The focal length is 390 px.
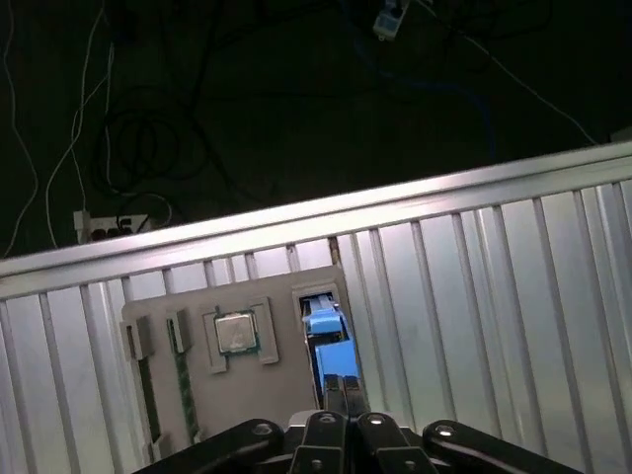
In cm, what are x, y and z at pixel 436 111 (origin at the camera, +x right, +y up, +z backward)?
(37.3, 40.5, -120.0)

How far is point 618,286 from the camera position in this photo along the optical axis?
370 mm

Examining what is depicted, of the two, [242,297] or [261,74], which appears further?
[261,74]

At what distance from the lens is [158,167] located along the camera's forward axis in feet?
3.93

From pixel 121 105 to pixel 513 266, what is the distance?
1.23m

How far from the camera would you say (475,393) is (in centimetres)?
36.8

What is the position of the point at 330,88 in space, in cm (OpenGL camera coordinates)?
(4.4, 47.2, -119.5)

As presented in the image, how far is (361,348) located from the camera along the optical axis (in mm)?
368

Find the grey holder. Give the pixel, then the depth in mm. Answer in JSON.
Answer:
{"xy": [247, 395], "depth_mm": 358}

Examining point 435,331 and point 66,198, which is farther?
point 66,198

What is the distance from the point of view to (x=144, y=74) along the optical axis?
1.20 metres

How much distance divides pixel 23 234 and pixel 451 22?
1.49 meters

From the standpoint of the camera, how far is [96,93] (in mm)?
1204

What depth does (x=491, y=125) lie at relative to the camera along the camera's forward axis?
120.3cm

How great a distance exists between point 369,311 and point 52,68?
1.35m

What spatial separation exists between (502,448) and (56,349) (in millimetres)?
397

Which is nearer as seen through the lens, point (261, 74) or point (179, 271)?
point (179, 271)

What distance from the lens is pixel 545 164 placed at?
36.9 cm
